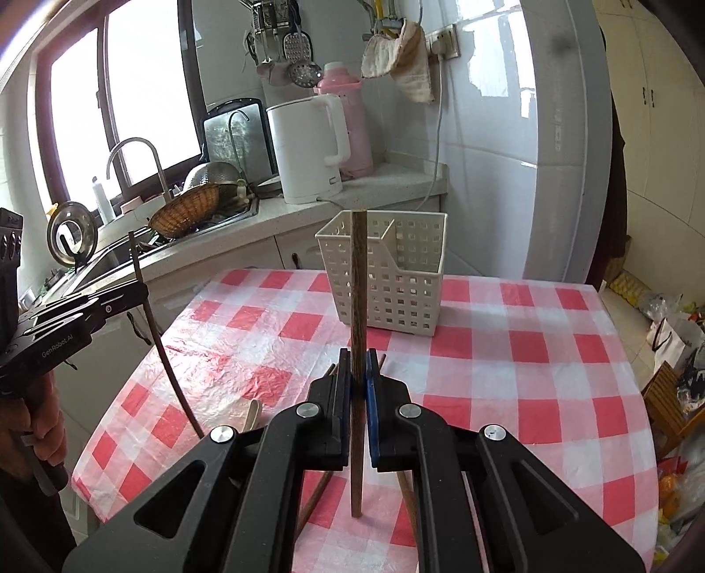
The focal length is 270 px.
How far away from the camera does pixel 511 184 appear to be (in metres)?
0.43

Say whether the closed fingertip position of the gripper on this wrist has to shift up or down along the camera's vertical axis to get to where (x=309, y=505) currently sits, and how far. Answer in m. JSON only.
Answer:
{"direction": "down", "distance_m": 0.163}

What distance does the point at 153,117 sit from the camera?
79.9 cm

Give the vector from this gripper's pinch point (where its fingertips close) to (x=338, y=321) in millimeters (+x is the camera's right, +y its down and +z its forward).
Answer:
(-24, 9, 278)

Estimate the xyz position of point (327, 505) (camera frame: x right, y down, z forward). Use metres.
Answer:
(-0.025, 0.201, 0.197)

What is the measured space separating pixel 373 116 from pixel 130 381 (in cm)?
103.9

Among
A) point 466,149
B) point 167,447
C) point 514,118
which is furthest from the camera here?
point 466,149

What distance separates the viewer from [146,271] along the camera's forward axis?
1.702 ft

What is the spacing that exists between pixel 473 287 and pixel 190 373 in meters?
0.48

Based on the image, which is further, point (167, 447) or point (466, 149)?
point (466, 149)

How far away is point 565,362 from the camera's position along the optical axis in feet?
0.88

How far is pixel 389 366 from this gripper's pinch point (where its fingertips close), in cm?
21.0

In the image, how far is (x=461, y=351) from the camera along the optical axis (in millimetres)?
326

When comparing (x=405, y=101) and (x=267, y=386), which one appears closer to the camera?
(x=267, y=386)

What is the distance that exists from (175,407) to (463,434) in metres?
0.39

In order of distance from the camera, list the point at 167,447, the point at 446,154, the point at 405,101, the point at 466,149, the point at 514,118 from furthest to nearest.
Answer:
the point at 405,101 → the point at 446,154 → the point at 466,149 → the point at 514,118 → the point at 167,447

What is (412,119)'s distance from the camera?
66.7 cm

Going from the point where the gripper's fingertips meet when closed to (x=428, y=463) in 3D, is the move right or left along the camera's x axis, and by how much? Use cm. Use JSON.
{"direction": "right", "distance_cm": 1.7}

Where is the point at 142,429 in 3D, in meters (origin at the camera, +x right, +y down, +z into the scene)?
(-0.308, 0.201, 0.266)

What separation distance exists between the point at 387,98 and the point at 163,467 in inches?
42.06

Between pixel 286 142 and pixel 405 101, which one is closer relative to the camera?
pixel 286 142

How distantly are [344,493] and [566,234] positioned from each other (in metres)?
0.64

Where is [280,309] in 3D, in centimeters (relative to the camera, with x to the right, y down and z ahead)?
(-12.4, 3.1, 45.1)

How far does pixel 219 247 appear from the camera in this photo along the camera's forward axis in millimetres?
556

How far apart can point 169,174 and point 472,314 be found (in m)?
1.30

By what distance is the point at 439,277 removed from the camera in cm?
29.1

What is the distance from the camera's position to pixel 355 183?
692mm
